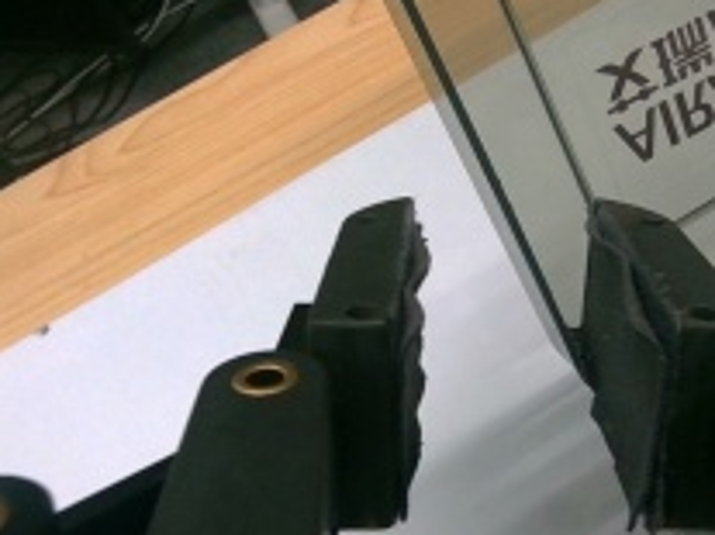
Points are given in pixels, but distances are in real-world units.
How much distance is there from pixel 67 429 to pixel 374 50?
0.158 metres

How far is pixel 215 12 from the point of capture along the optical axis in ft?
5.377

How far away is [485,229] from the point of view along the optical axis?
17.5 centimetres

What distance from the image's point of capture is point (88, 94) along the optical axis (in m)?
1.613

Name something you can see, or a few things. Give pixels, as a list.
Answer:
- printed label [692,94]

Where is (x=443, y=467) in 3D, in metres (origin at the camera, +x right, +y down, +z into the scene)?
(0.017, 0.039, 0.143)

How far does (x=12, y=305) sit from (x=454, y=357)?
15.7 centimetres

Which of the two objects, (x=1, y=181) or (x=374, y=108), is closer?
(x=374, y=108)

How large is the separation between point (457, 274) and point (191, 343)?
6.6cm

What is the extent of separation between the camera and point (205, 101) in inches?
10.99

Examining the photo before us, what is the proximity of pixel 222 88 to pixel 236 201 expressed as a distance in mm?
60

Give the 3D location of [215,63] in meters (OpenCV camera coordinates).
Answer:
(-0.270, -0.397, 1.528)

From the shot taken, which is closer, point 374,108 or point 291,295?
point 291,295

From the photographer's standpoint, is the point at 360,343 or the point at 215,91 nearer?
the point at 360,343

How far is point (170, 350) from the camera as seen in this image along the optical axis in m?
0.187

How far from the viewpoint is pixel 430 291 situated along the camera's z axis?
17.0 centimetres

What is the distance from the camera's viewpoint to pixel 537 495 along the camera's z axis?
13.3cm

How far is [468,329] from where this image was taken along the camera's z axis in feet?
0.525
